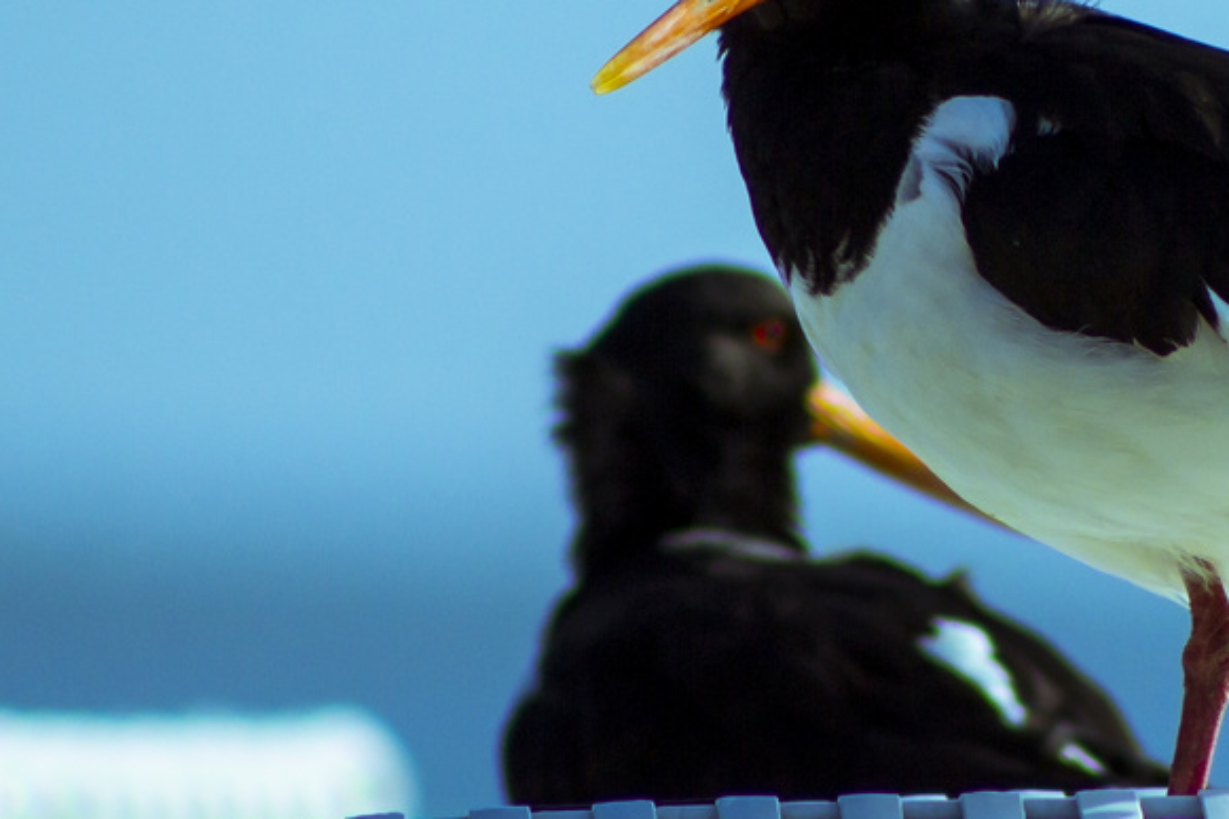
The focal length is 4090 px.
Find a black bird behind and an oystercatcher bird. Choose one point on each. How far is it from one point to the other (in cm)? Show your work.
Black bird behind: pixel (756, 604), depth ≈ 107.6 cm
Oystercatcher bird: pixel (1206, 280), depth ≈ 85.6 cm
Gap across the image ≈ 14.5 cm
Depth gap = 107.6 − 85.6 = 22.0 cm
Distance = √(gap across the image² + depth gap²) = √(14.5² + 22.0²) = 26.3 cm
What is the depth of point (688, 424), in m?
1.225
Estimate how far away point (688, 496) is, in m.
1.221
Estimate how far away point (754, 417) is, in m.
1.233
